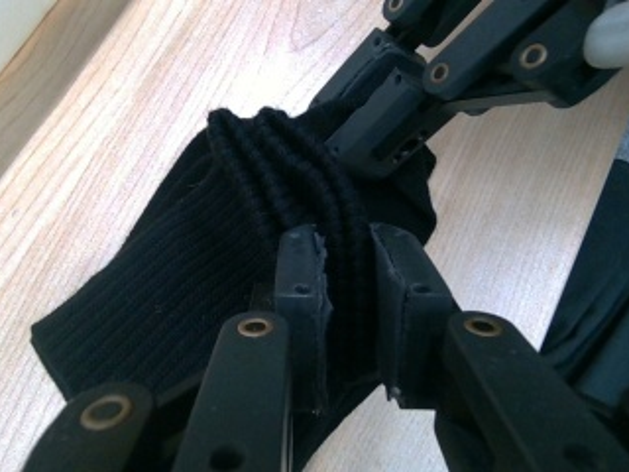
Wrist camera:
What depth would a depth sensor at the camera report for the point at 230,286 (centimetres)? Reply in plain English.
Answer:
The point at 230,286 lies at roughly 9.7 centimeters from the camera.
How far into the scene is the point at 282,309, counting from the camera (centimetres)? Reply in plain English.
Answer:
Measured from the camera, the point at 282,309 is 7.3 centimeters away.
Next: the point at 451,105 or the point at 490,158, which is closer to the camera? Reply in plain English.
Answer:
In this photo, of the point at 451,105 and the point at 490,158, the one closer to the camera is the point at 451,105.
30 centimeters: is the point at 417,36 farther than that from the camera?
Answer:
no
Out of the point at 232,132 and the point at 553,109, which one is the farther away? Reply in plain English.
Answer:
Of the point at 232,132 and the point at 553,109, the more distant from the viewpoint is the point at 553,109.
